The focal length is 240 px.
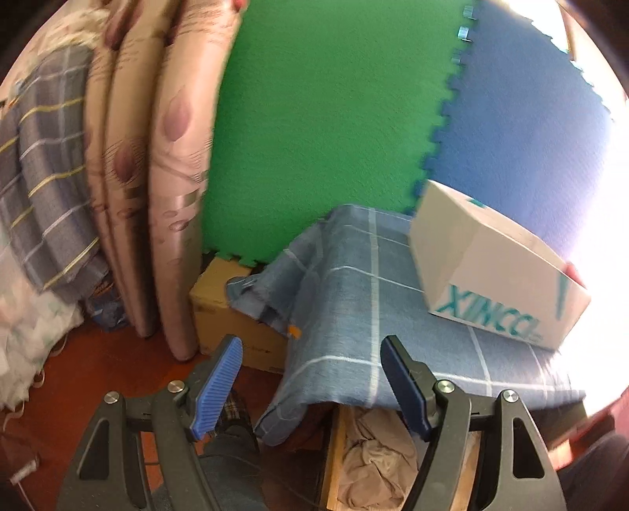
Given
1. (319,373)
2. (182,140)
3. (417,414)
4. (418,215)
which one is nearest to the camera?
(417,414)

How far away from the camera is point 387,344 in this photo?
0.331 ft

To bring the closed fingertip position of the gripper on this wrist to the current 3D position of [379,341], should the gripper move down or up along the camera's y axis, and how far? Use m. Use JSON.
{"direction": "down", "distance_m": 0.026}

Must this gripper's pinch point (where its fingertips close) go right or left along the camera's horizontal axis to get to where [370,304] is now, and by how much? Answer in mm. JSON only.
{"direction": "right", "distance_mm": 61}

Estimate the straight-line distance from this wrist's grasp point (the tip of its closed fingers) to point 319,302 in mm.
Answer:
125

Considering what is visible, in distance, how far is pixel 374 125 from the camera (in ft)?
1.519

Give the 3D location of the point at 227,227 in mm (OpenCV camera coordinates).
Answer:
(-230, -120, 635)

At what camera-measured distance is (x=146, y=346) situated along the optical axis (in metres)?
0.601

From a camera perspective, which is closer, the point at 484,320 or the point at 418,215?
the point at 484,320

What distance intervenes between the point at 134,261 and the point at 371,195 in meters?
0.610

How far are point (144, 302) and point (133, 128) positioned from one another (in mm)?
458

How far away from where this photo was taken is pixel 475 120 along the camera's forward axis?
0.390 meters

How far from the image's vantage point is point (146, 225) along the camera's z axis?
483 millimetres

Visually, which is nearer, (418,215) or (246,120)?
(418,215)

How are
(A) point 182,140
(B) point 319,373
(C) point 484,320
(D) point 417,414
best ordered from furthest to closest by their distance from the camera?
1. (A) point 182,140
2. (C) point 484,320
3. (B) point 319,373
4. (D) point 417,414

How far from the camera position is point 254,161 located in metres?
0.539

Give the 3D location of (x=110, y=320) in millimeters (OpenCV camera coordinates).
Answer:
(-644, 159, 571)

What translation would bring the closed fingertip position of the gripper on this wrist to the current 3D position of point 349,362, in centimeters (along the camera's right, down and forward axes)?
(3.0, 3.5, 4.5)

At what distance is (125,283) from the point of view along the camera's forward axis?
507mm

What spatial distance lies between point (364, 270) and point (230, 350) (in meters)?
0.219

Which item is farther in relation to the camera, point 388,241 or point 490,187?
point 490,187

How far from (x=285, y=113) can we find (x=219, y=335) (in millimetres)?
568

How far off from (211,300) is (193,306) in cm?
5.8

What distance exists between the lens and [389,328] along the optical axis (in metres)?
0.214

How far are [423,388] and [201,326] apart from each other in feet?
1.962

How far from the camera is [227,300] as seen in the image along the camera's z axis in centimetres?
53.8

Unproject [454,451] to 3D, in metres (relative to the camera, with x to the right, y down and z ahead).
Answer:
(0.039, 0.048, 0.042)
